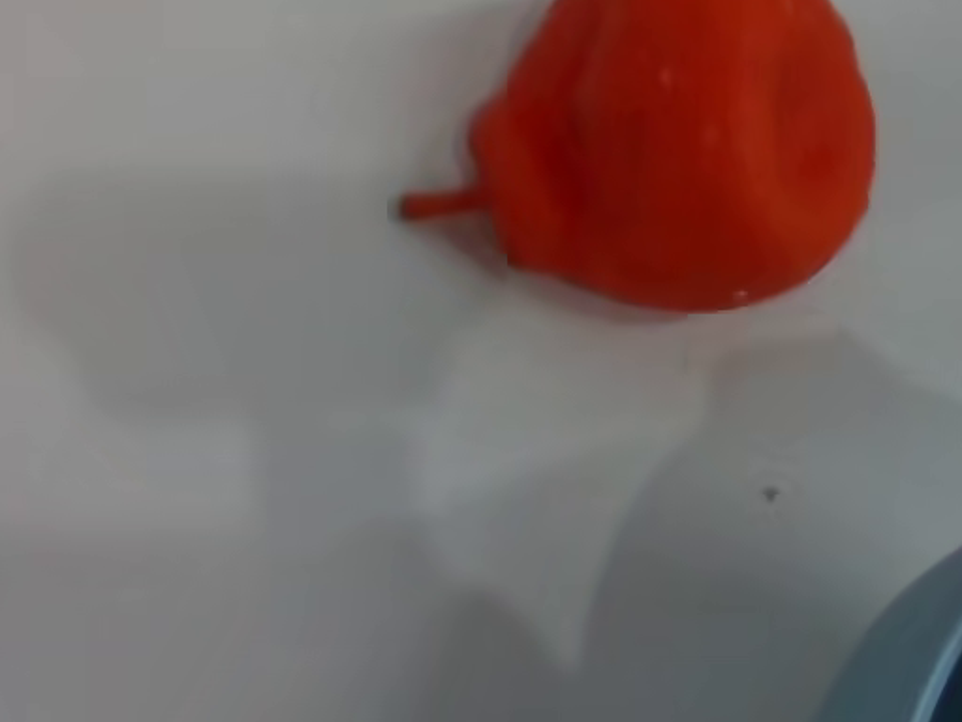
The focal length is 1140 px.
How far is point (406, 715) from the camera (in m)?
0.224
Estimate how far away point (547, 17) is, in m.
0.252
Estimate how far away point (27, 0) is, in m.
0.257
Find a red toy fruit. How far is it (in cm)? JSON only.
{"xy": [671, 147], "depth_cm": 22.0}
